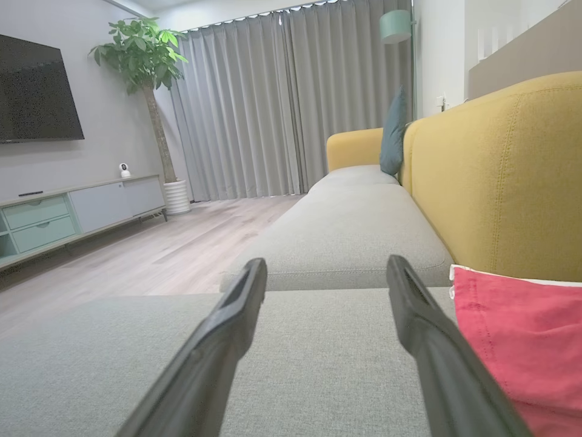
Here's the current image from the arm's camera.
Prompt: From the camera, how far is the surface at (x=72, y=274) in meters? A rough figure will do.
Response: 2.0 metres

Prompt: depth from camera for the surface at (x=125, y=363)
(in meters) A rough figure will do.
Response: 0.4 metres

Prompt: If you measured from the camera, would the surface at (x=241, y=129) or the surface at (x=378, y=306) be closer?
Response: The surface at (x=378, y=306)

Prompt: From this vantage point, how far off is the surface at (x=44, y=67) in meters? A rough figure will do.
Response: 2.5 metres

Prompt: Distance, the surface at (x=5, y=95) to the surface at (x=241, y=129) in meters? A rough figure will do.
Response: 2.2 metres

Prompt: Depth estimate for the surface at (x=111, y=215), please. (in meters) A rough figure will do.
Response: 2.7 metres

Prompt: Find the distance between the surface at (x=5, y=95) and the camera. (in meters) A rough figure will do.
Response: 2.2 metres

